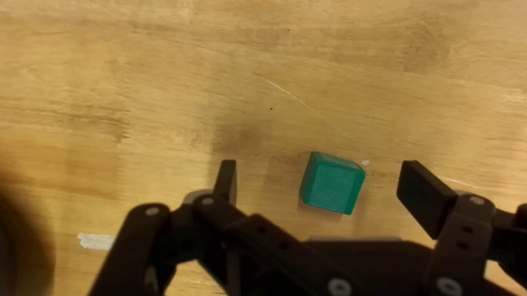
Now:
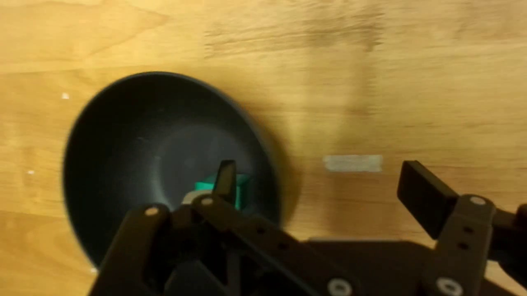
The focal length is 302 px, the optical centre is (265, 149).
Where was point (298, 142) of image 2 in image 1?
[51, 218]
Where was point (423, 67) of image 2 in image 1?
[165, 165]
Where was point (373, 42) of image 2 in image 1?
[121, 135]
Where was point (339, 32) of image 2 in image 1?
[87, 119]
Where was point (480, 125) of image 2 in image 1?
hidden
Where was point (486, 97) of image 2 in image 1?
hidden
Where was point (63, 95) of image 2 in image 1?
out of view
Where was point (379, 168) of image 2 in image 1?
hidden
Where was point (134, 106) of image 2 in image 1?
out of view
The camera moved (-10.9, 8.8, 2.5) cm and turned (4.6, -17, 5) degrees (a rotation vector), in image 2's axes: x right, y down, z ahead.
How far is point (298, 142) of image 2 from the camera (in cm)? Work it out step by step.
In image 1: (51, 218)
Lens distortion: small
Corrected for the turn = (51, 218) rotated by (-4.6, 17, -5) degrees = (169, 245)
Parallax in x = 169 − 298 = -129 px
Pixels from centre = 169 − 265 = -96 px
Depth = (focal length × move right − pixels from centre × move ahead) / parallax = (302 × (-10.9) − (-96) × 2.5) / (-129) = (-3291.8 − (-240)) / (-129) = -3051.8 / (-129) = 23.7 cm
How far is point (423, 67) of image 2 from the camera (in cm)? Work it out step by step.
In image 1: (165, 165)
Lens distortion: small
Corrected for the turn = (165, 165) rotated by (-4.6, 17, -5) degrees = (260, 193)
Parallax in x = 260 − 423 = -163 px
Pixels from centre = 260 − 265 = -5 px
Depth = (focal length × move right − pixels from centre × move ahead) / parallax = (302 × (-10.9) − (-5) × 2.5) / (-163) = (-3291.8 − (-12.5)) / (-163) = -3279.3 / (-163) = 20.1 cm
